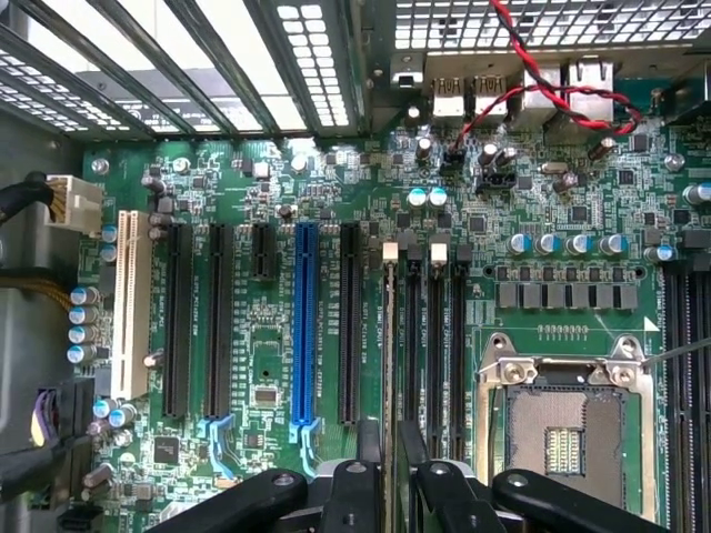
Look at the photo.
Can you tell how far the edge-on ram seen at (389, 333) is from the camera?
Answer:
19.9 centimeters.
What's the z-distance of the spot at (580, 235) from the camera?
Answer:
19.0 centimeters.
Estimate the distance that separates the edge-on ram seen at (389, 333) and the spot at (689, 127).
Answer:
16.6 centimeters.
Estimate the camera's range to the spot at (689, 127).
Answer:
19.7 centimeters.
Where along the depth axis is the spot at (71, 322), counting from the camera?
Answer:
21.4 centimeters.
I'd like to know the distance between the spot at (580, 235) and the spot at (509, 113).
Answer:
6.3 centimeters.
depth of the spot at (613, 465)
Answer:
19.0 centimeters.
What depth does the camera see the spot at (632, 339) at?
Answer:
19.3 centimeters.
